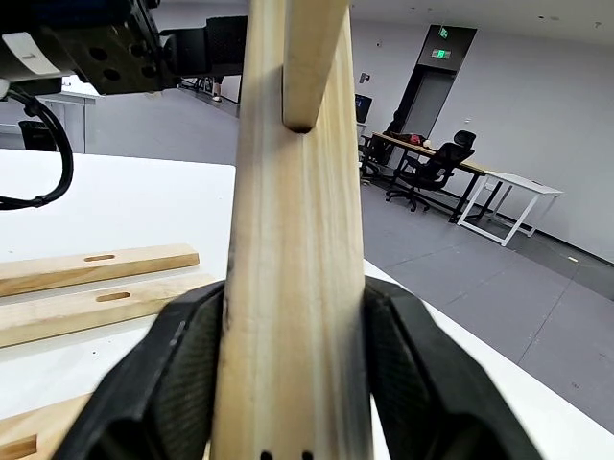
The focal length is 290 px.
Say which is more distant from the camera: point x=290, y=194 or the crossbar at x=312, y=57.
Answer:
Point x=290, y=194, by depth.
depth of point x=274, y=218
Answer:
Approximately 8.8 centimetres.
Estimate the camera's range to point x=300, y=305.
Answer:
I'd say 8.0 centimetres.
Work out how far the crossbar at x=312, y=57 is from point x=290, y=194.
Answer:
It's about 3.6 centimetres.
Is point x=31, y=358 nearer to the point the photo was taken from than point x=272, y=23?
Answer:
no
